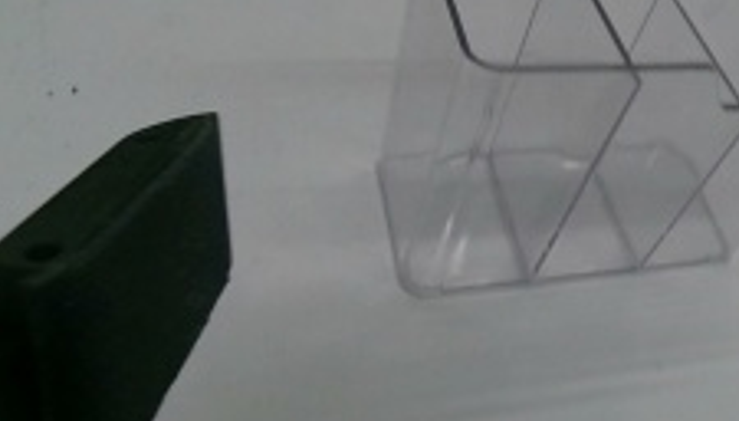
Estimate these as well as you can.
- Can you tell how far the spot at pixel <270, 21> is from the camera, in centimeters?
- 30.2cm
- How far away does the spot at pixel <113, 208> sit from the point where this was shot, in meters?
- 0.076m
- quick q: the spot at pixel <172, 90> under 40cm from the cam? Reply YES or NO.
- YES
